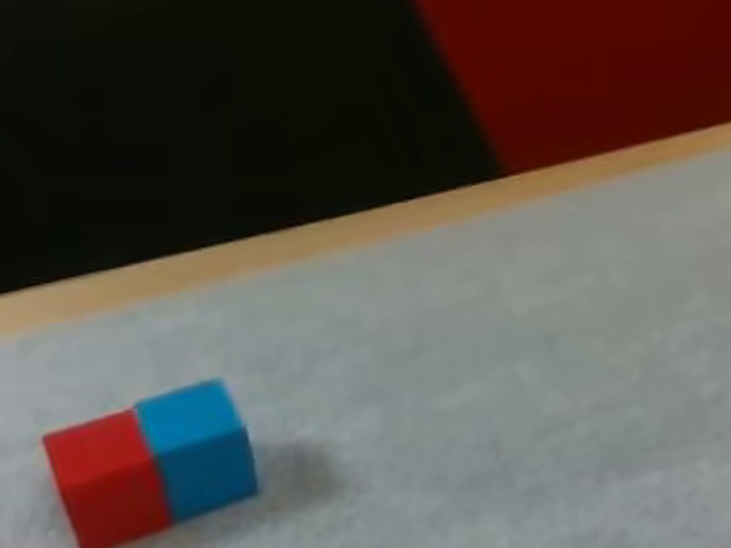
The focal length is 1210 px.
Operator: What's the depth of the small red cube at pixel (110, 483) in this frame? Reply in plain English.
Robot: The camera sees the small red cube at pixel (110, 483) at a depth of 47.8 cm.
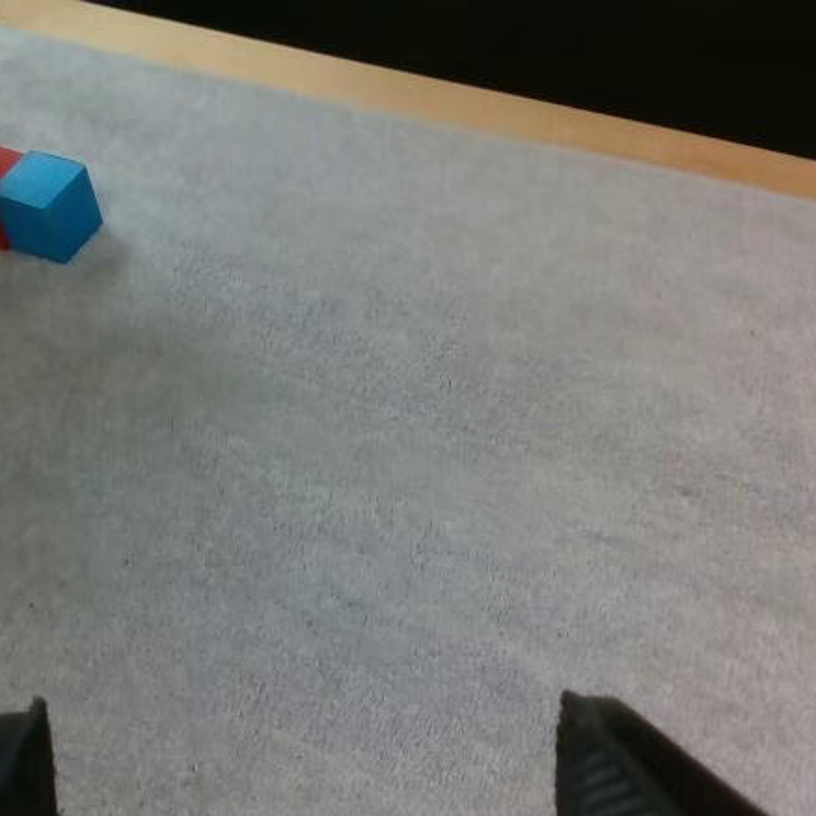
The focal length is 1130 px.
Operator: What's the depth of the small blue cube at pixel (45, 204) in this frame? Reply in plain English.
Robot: The camera sees the small blue cube at pixel (45, 204) at a depth of 60.1 cm.
